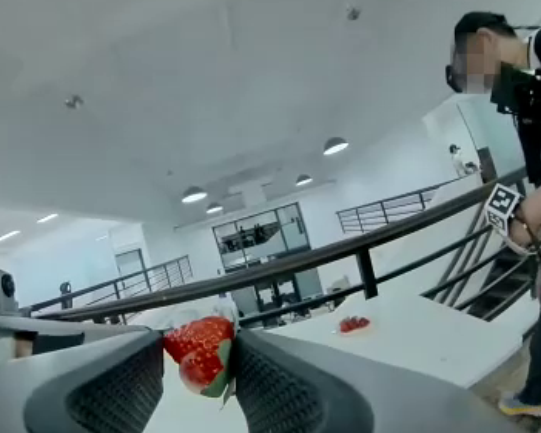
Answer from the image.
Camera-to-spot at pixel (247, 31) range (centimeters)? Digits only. 271.1
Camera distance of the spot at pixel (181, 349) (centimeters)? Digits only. 8.6
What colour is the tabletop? The tabletop is white.
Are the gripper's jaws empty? No, they hold something.
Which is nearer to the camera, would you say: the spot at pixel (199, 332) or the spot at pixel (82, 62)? spot at pixel (199, 332)
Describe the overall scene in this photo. A gripper with dark, textured fingers holds a red, strawberry-like object with a bit of green in a bright indoor space. Behind it are a white table with more red items on it, dark railings and a glazed opening in the far wall. Someone in a dark cap stands at the right, under a pale ceiling with hanging lamps.
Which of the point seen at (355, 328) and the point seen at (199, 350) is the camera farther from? point seen at (355, 328)
